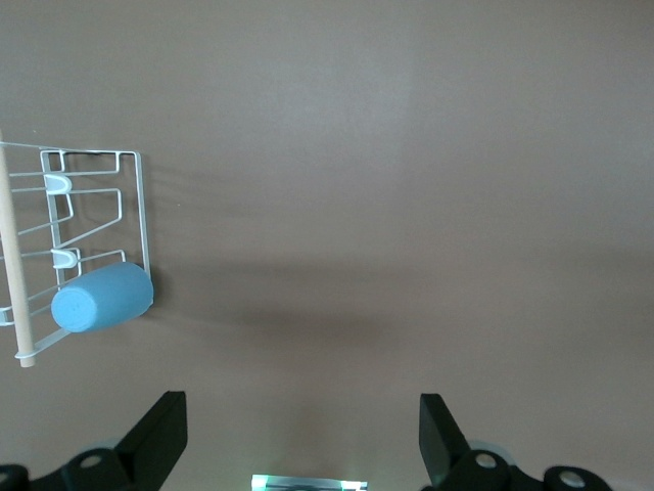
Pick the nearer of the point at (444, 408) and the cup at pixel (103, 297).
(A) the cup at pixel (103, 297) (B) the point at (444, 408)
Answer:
(B)
